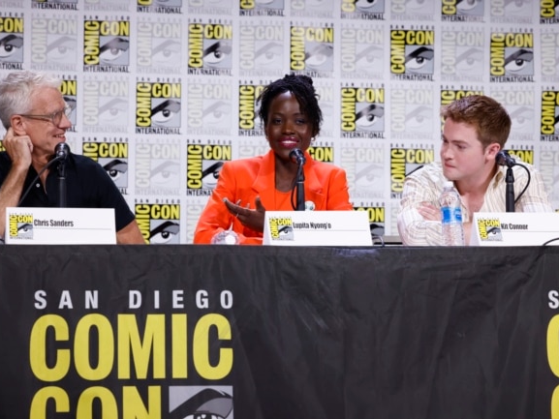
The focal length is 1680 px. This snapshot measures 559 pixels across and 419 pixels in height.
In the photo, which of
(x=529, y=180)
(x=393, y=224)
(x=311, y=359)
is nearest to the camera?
(x=311, y=359)

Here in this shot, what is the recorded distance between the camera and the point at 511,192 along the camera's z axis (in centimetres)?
542

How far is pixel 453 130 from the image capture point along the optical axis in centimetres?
619

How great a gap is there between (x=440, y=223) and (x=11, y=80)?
1.91m

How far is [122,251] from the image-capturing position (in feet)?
14.4

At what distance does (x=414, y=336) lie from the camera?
14.7ft

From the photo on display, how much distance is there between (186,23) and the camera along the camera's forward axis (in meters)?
8.93

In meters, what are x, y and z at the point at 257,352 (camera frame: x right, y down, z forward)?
(-0.06, 0.37, 4.36)

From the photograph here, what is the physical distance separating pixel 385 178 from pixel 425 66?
0.66 metres

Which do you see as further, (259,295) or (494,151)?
(494,151)

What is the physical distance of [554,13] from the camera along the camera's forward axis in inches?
365

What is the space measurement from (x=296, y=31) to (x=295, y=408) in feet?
16.2

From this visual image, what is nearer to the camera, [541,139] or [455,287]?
[455,287]

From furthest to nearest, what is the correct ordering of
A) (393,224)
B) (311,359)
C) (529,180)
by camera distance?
(393,224), (529,180), (311,359)

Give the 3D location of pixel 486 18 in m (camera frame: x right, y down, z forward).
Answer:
(1.14, -1.05, 9.22)

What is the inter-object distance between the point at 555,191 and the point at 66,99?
2688 millimetres

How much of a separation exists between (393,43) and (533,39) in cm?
78

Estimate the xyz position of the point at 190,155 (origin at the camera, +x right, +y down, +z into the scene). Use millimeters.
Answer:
(-468, -285, 8817)

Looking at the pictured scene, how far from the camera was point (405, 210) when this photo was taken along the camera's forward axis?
5993mm

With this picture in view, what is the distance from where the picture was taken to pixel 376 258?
4.53m

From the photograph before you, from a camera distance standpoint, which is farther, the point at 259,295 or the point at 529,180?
the point at 529,180

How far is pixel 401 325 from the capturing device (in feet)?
14.7

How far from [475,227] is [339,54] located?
171 inches
